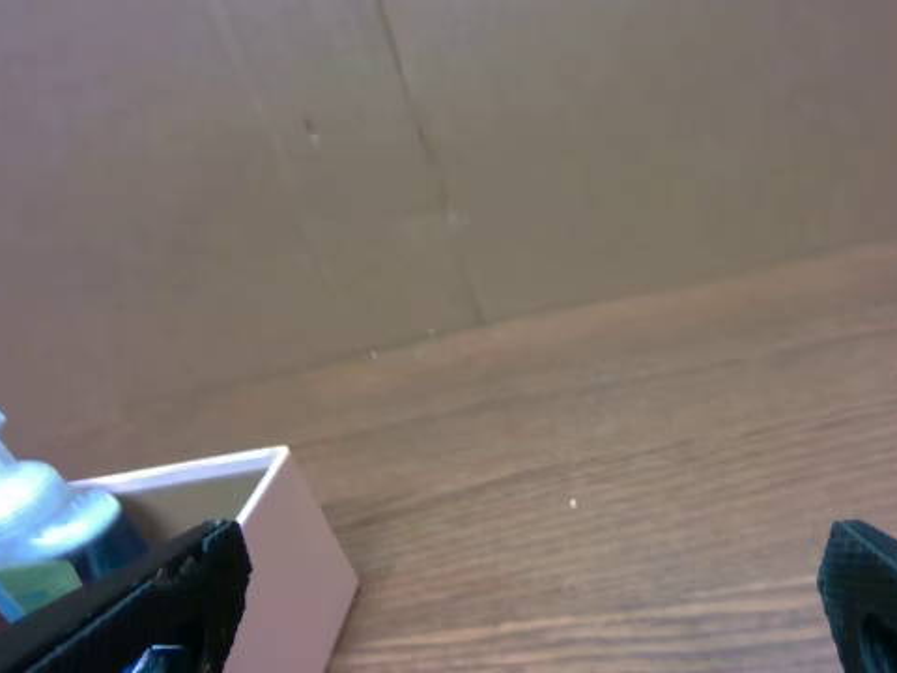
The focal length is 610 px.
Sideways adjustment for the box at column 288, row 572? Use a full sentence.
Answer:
Measured sideways from the fingers, the position of the box at column 288, row 572 is 115 mm left.
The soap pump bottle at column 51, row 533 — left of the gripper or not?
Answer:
Yep.
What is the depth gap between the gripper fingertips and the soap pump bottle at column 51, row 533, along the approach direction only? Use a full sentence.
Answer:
Measured along the approach axis, the fingertips are short of the soap pump bottle at column 51, row 533 by 155 mm.
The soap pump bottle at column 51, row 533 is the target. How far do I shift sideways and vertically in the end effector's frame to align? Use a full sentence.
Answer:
The in-plane displacement from the gripper axis to the soap pump bottle at column 51, row 533 amounts to 236 mm left and 142 mm down.
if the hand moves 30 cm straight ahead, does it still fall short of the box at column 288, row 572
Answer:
Nope.
